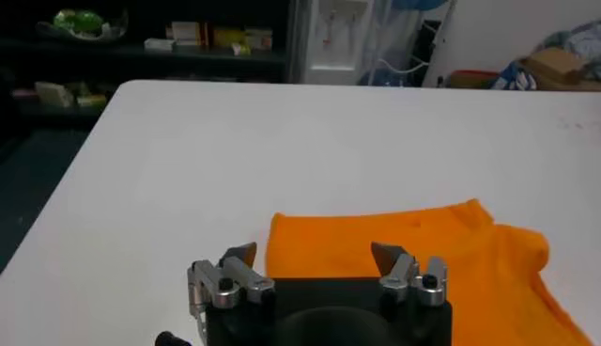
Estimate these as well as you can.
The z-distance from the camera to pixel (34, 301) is 9.8 inches.
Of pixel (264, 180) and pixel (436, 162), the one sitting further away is pixel (436, 162).
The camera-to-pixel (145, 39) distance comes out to 61.9 inches.
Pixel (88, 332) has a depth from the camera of 9.3 inches.
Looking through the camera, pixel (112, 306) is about 10.0 inches away.
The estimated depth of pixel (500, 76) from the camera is 80.5 inches.
